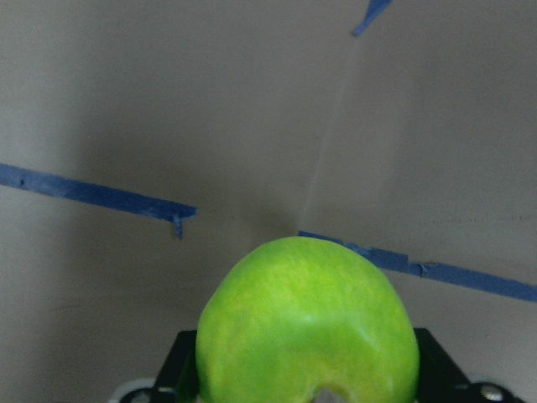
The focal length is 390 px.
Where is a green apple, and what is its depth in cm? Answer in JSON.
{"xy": [304, 318], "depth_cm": 12.2}
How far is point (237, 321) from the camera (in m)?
0.126
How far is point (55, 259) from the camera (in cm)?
18.9
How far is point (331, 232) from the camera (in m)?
0.194
